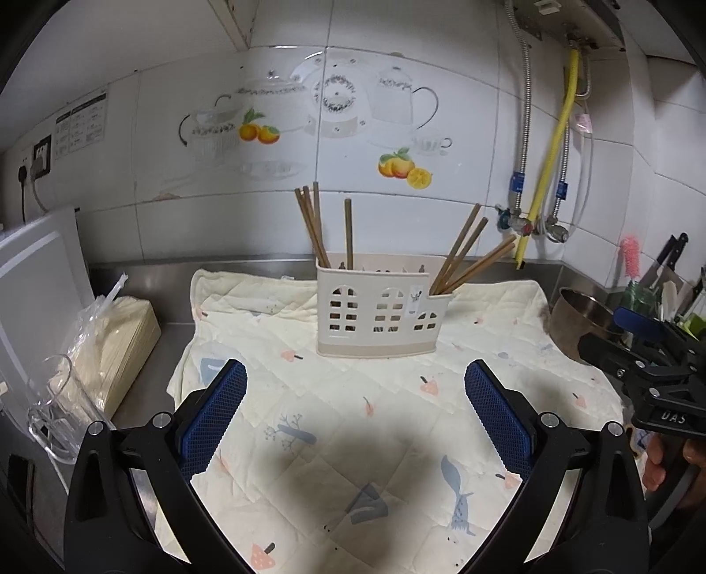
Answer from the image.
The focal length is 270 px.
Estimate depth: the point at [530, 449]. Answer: approximately 58mm
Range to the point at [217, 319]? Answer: approximately 404mm
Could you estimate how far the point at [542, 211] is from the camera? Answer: approximately 482mm
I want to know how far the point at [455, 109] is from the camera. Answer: approximately 384mm
